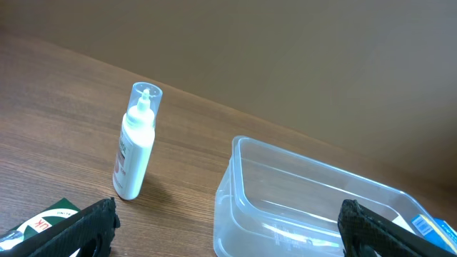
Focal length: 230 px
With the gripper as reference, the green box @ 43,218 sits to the left.
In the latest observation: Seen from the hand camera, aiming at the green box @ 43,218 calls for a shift down.
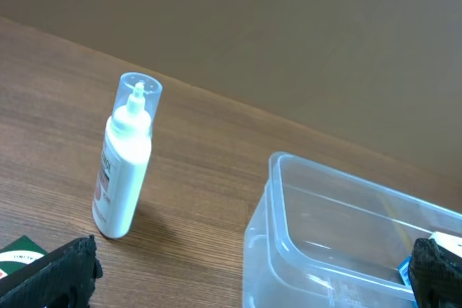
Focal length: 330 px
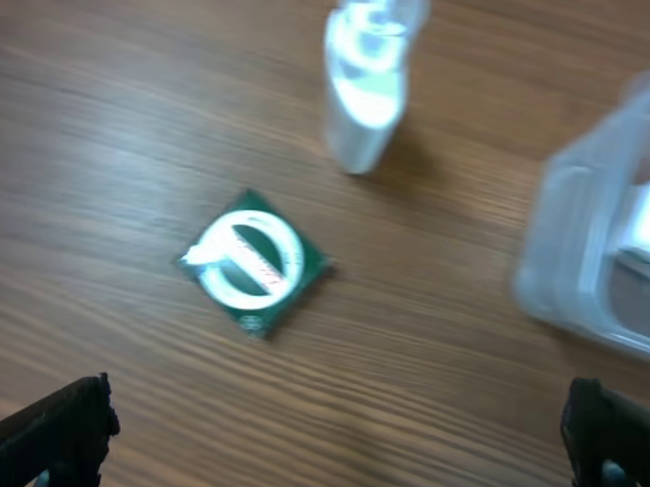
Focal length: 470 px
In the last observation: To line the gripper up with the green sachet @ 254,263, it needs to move 5 cm left.
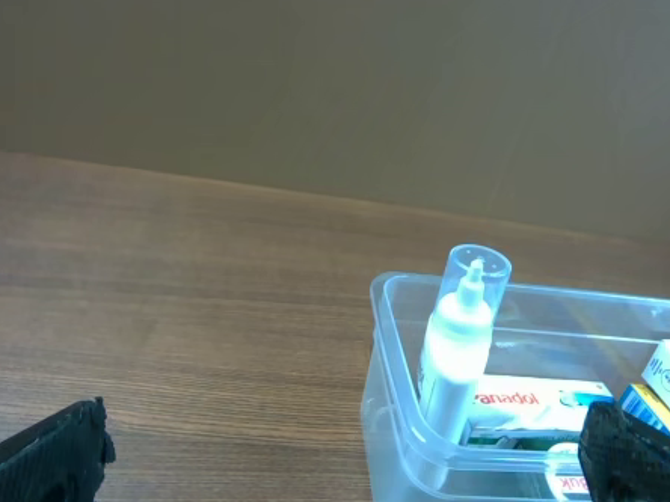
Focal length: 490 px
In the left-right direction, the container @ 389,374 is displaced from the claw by 2 cm right.
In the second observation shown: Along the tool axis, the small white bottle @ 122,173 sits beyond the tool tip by 13 cm.
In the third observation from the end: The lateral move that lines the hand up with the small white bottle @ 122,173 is 10 cm left.
